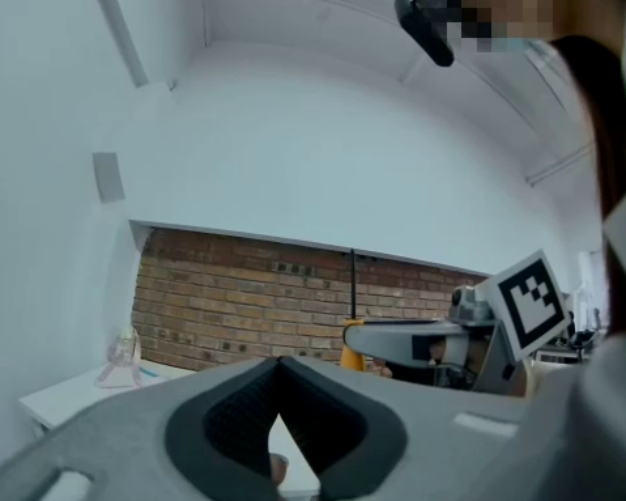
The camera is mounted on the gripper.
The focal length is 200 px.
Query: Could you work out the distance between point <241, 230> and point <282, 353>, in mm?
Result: 622 millimetres
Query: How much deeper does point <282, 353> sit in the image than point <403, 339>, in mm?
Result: 731 millimetres
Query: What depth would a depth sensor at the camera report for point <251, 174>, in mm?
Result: 891 millimetres
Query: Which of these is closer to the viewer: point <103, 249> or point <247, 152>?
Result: point <103, 249>
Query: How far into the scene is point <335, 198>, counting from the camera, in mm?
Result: 978 millimetres
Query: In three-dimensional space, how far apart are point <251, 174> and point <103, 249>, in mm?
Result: 772 millimetres
